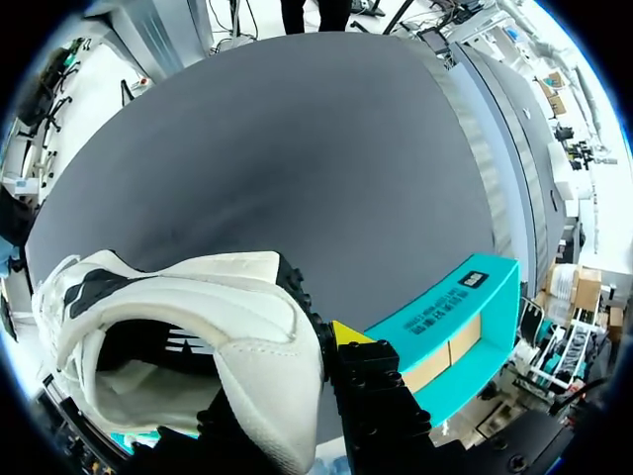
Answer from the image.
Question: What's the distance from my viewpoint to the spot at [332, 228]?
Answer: I'd say 0.343 m.

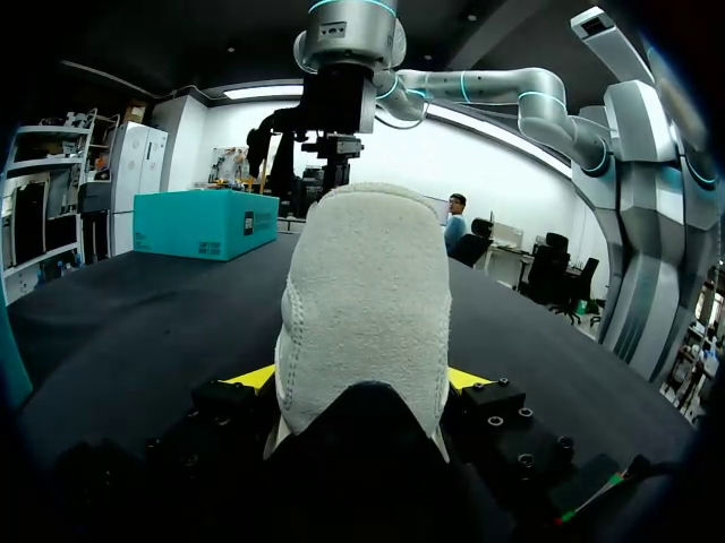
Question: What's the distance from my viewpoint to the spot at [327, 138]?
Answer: I'd say 0.211 m.

